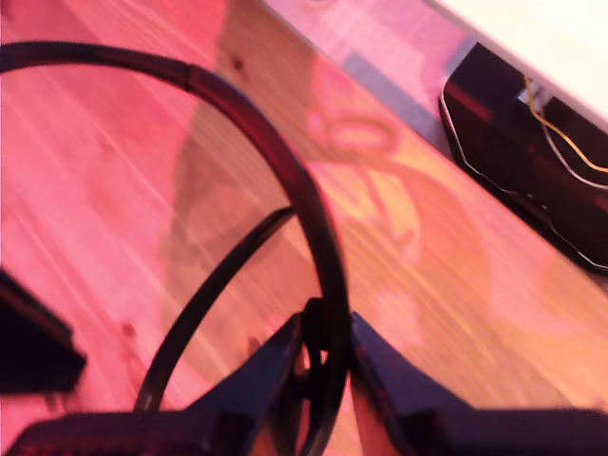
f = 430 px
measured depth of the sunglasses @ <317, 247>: 4in
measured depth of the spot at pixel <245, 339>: 11in
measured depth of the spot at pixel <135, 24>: 12in
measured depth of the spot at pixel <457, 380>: 8in
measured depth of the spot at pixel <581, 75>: 7in
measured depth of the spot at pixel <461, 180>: 8in
